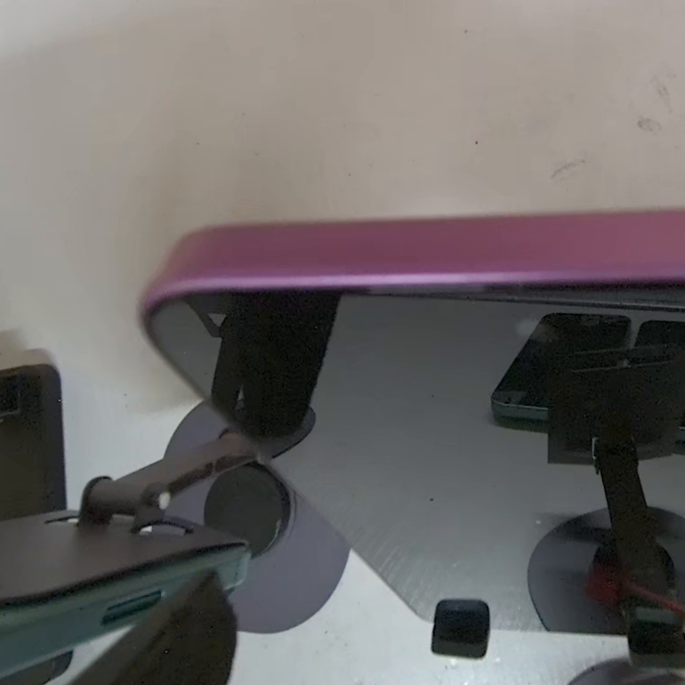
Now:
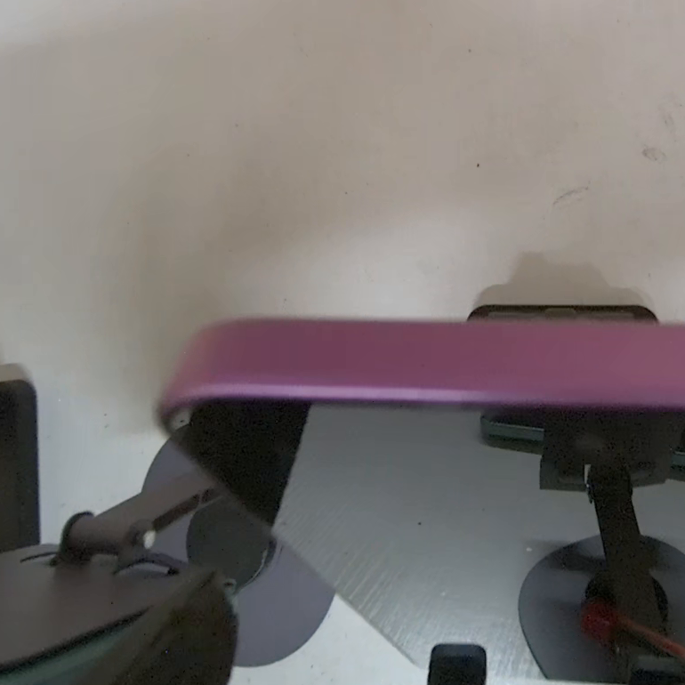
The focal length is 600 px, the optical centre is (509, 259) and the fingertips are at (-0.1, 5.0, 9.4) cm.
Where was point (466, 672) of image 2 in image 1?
[469, 625]
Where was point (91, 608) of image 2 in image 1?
[108, 558]
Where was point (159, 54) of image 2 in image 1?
[167, 49]
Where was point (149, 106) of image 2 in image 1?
[159, 100]
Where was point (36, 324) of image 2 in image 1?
[59, 311]
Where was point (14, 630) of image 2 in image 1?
[35, 572]
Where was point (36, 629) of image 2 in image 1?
[56, 572]
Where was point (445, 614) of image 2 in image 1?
[455, 582]
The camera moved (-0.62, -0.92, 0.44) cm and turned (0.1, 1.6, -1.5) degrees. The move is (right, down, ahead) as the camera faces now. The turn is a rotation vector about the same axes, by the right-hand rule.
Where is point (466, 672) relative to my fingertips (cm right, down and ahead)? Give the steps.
In image 1: (469, 625)
Lens distortion: small
Without the rotation = (469, 625) rotated by (-0.1, -1.6, 1.5) degrees = (442, 626)
Disparity in y = 626 - 672 = -46 px
Pixels from centre = 626 - 259 = 367 px
Depth = (focal length · move down - pixels from centre · move ahead) / disparity = (600 · (-0.92) - 367 · 0.44) / (-46) = (-552 - 161.48) / (-46) = -713.48 / (-46) = 15.5 cm
Right of the camera ≈ -1.1 cm
Down from the camera ≈ 10.0 cm
From the fingertips = (right, down, depth) - fingertips = (-1.1, 10.0, 15.5) - (-0.1, 5.0, 9.4) = (-1.0, 5.0, 6.1) cm
If I closed now, would that point be between the fingertips? no
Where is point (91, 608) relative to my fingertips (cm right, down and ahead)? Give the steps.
In image 1: (108, 558)
Lens distortion: small
Without the rotation = (108, 558) rotated by (-0.1, -1.6, 1.5) degrees = (75, 554)
Disparity in y = 554 - 608 = -54 px
Pixels from centre = 554 - 259 = 295 px
Depth = (focal length · move down - pixels from centre · move ahead) / disparity = (600 · (-0.92) - 295 · 0.44) / (-54) = (-552 - 129.8) / (-54) = -681.8 / (-54) = 12.6 cm
Right of the camera ≈ -8.8 cm
Down from the camera ≈ 6.9 cm
From the fingertips = (right, down, depth) - fingertips = (-8.8, 6.9, 12.6) - (-0.1, 5.0, 9.4) = (-8.7, 1.9, 3.2) cm
If I closed now, would that point be between the fingertips? no
